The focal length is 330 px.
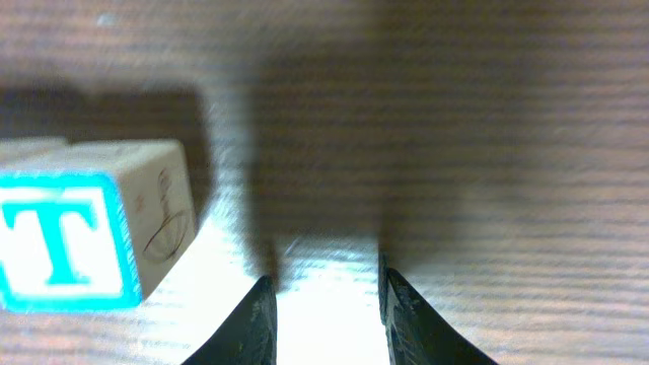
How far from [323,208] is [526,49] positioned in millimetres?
65

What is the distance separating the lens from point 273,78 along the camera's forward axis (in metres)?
0.083

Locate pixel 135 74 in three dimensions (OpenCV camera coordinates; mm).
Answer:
(-47, -27, 83)

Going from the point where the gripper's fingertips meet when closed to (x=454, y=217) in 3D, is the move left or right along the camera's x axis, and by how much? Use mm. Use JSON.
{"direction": "right", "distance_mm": 38}

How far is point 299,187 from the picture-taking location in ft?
0.299

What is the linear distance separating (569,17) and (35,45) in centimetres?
13.0

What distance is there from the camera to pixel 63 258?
0.064 meters

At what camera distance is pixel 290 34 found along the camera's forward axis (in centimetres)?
8.0

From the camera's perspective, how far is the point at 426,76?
8.2 cm

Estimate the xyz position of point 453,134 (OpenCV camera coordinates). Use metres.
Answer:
(0.035, -0.012, 0.086)

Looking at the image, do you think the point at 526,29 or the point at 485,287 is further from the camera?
the point at 485,287

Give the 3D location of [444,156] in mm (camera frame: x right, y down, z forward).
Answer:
(33, -7, 88)

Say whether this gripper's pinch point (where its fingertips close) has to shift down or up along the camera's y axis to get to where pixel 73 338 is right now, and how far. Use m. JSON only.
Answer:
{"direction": "down", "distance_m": 0.018}

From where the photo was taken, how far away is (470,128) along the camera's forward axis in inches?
3.36

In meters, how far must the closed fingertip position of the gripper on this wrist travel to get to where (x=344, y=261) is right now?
0.013

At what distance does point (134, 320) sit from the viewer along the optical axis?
0.348ft

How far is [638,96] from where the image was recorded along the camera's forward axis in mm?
82

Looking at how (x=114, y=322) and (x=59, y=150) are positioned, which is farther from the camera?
(x=114, y=322)

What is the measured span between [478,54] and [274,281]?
8.4 cm

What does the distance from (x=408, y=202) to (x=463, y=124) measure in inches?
0.99

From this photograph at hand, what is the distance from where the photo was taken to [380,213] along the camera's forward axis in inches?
3.66

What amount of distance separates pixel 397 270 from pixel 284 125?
5.4 centimetres

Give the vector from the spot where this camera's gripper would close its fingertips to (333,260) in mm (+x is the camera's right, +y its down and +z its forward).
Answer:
(4, -11, 3)

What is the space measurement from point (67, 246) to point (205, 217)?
35mm
